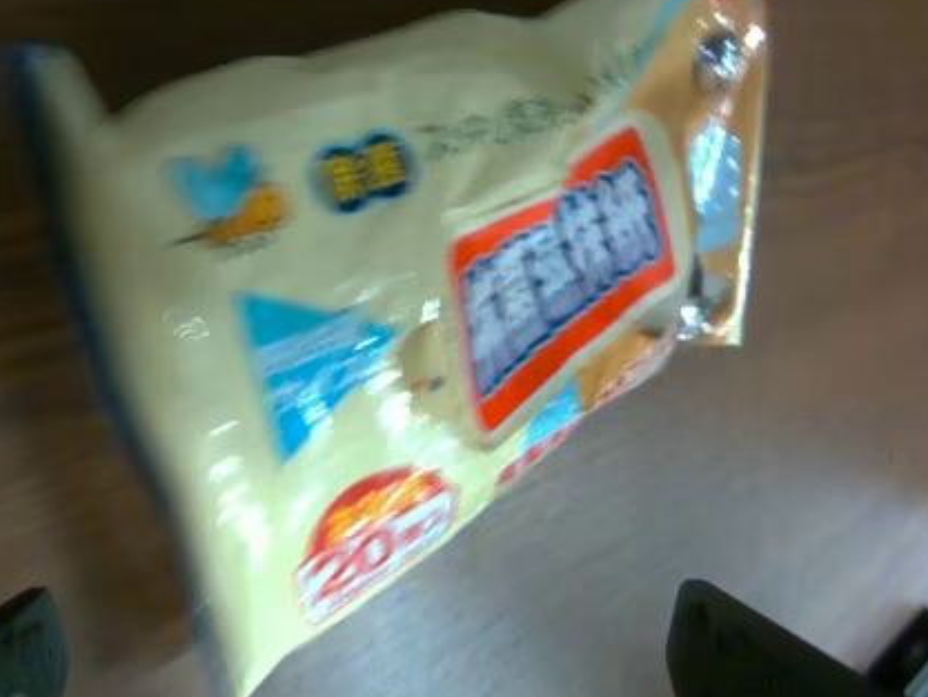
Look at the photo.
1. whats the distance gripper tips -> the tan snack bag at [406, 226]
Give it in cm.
7.0cm
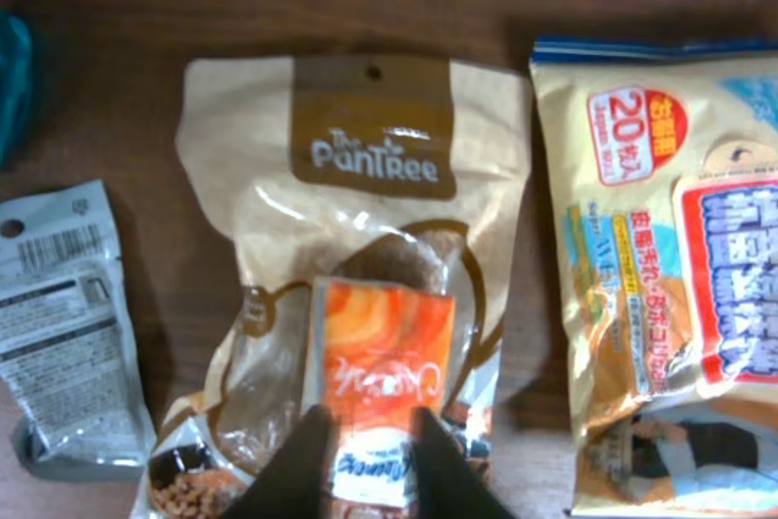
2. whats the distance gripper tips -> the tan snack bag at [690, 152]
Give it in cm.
17.7cm
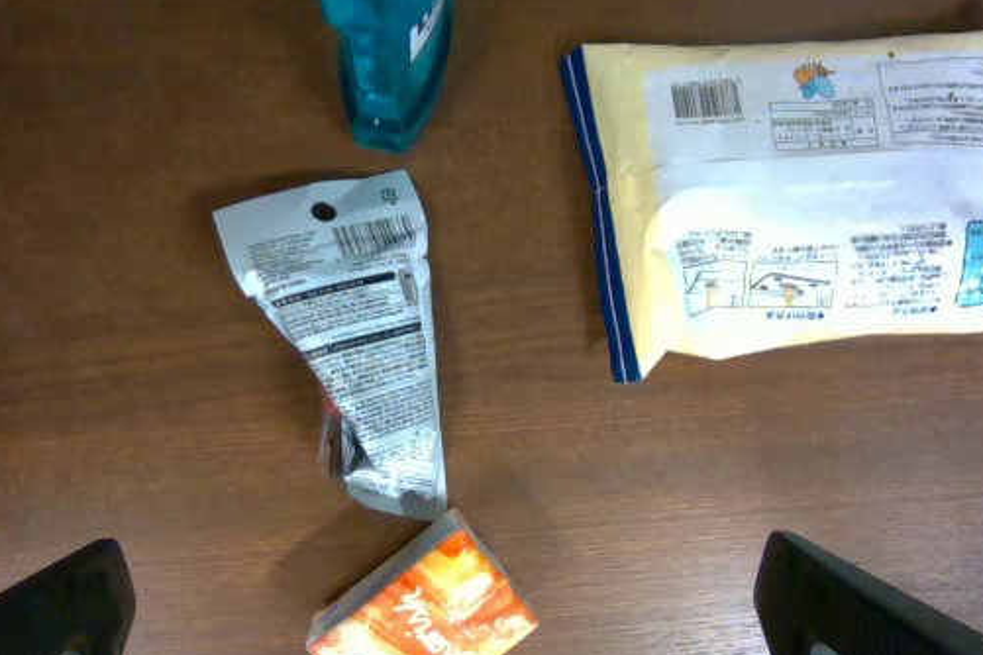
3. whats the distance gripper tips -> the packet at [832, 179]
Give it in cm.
22.8cm
